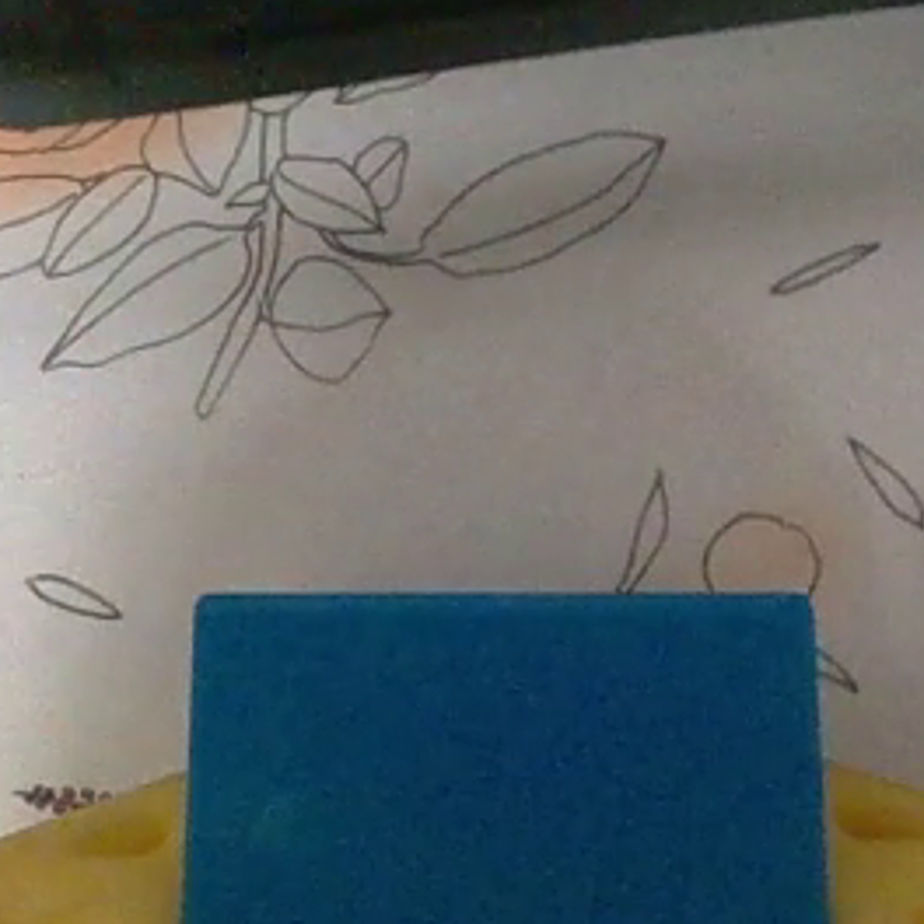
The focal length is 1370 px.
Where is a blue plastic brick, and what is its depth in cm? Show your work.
Location: (509, 890)
Edges: (187, 875), (824, 875)
Size in pixels = 824 - 187 = 637 px
Physical size ≈ 3.2 cm
Distance from the camera = focal length * physical size / size in pixels = 1370 * 3.2 / 637 = 6.9 cm
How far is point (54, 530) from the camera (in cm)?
10.2
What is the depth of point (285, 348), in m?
0.105
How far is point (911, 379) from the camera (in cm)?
10.4
